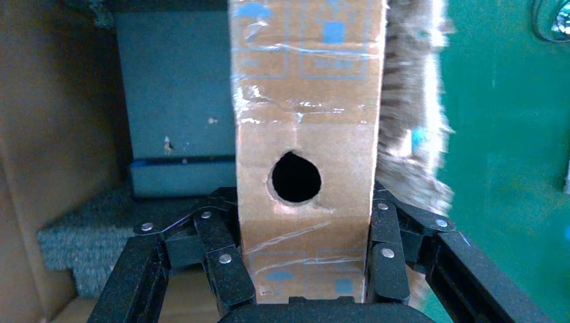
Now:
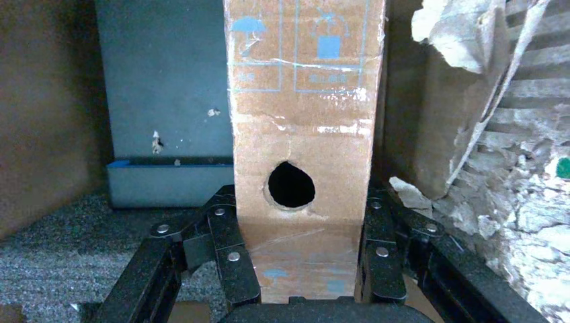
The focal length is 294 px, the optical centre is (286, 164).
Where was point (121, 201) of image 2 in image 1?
[142, 193]
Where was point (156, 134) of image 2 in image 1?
[167, 139]
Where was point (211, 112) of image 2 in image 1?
[210, 120]
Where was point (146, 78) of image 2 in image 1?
[159, 93]
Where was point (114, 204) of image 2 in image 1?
[136, 196]
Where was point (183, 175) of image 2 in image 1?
[190, 171]
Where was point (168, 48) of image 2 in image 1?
[176, 68]
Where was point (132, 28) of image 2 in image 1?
[147, 53]
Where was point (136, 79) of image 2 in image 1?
[151, 94]
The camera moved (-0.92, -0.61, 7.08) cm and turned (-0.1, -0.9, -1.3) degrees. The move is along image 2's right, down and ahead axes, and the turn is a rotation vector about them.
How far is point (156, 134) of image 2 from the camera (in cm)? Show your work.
In image 1: (167, 139)
Lens distortion: small
Corrected for the turn = (167, 139) rotated by (0.1, 0.9, 1.3) degrees = (173, 136)
Shift in x = 173 - 156 = 17 px
Pixels from centre = 173 - 286 = -113 px
Depth = (focal length * move right - pixels from centre * move ahead) / shift = (294 * (-0.92) - (-113) * 7.08) / 17 = (-270.48 - (-800.04)) / 17 = 529.56 / 17 = 31.2 cm
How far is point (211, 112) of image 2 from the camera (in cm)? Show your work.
In image 1: (210, 120)
Lens distortion: small
Corrected for the turn = (210, 120) rotated by (0.1, 0.9, 1.3) degrees = (216, 118)
Shift in y = 118 - 112 = 6 px, too small to triangulate
Depth ≈ 30.7 cm
